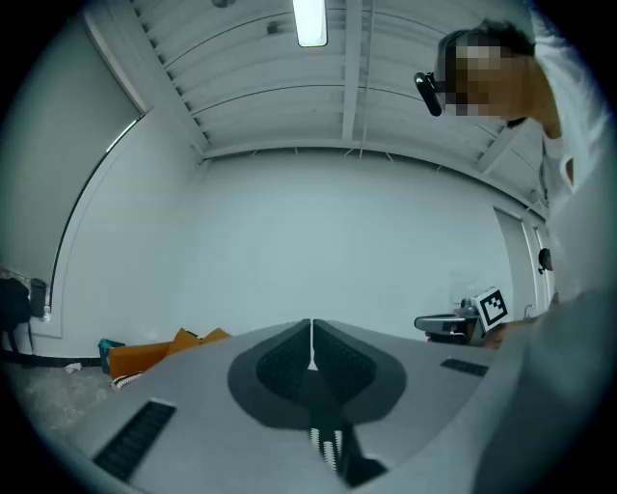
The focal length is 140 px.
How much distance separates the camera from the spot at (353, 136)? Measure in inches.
48.9 inches.
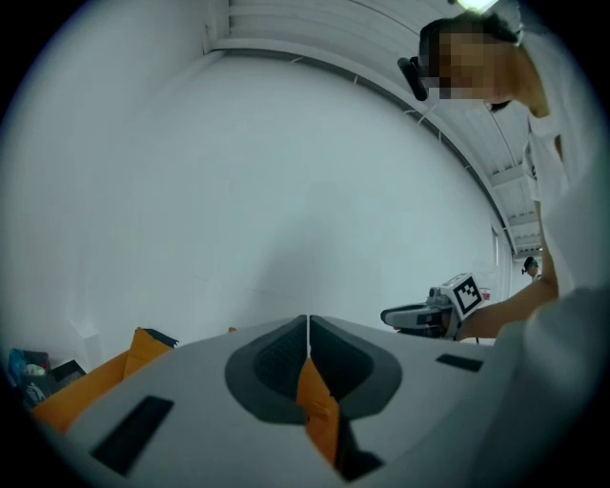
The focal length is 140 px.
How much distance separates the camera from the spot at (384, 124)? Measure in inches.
31.6 inches.
